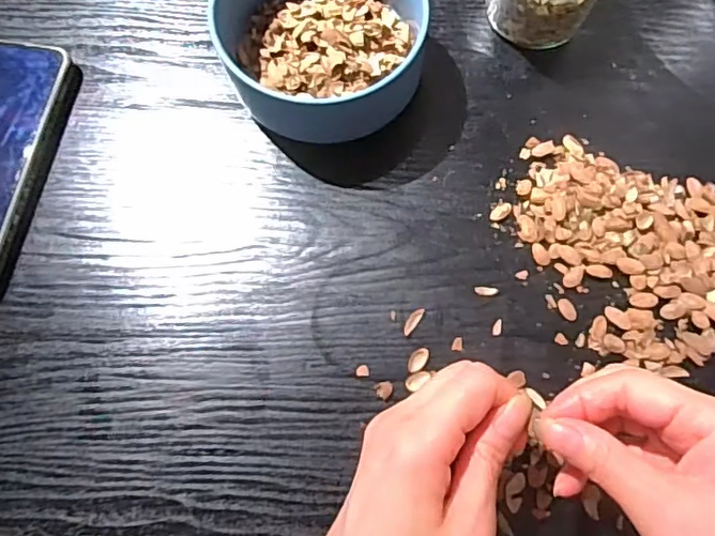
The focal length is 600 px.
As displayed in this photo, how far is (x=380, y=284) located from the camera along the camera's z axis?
0.348 m

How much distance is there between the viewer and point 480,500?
24.4cm

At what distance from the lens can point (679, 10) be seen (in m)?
0.391

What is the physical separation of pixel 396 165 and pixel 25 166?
218 mm

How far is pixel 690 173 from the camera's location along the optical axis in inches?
13.96

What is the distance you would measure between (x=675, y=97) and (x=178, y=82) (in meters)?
0.321

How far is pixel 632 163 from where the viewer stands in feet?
1.177

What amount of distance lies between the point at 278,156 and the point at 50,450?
201 mm

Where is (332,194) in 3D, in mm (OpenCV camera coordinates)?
(-14, -45, 365)

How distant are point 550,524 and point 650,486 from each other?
3.51 inches

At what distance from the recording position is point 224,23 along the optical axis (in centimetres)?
33.8

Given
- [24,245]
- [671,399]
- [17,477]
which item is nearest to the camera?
[671,399]

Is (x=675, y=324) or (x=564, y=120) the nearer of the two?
(x=675, y=324)

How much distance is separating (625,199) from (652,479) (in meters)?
0.173

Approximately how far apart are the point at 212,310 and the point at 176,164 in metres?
0.099

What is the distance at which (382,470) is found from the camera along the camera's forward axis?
245 mm

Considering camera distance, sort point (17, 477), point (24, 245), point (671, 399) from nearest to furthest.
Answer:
point (671, 399), point (17, 477), point (24, 245)

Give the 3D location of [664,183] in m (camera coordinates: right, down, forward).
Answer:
(0.187, -0.051, 0.351)

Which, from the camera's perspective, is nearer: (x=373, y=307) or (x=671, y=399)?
(x=671, y=399)

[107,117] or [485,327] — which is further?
[107,117]

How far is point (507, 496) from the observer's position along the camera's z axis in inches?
12.16

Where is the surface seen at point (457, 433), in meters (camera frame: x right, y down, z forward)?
(0.041, 0.067, 0.247)

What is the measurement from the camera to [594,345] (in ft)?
1.079
